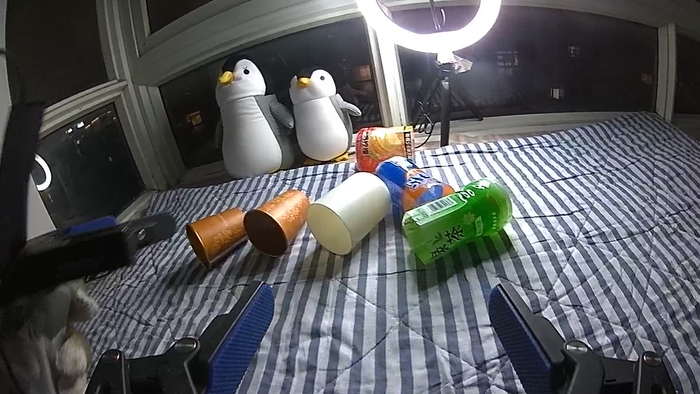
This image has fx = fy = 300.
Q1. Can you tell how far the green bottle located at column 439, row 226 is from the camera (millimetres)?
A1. around 301 millimetres

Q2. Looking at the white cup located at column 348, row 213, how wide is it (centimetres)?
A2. around 6.8 centimetres

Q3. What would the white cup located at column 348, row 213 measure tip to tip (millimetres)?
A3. around 113 millimetres

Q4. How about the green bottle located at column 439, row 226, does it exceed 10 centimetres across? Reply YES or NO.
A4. NO

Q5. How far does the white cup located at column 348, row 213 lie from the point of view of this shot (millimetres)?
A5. around 336 millimetres

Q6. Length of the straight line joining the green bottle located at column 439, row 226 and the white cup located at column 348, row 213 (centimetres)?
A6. around 10.4 centimetres

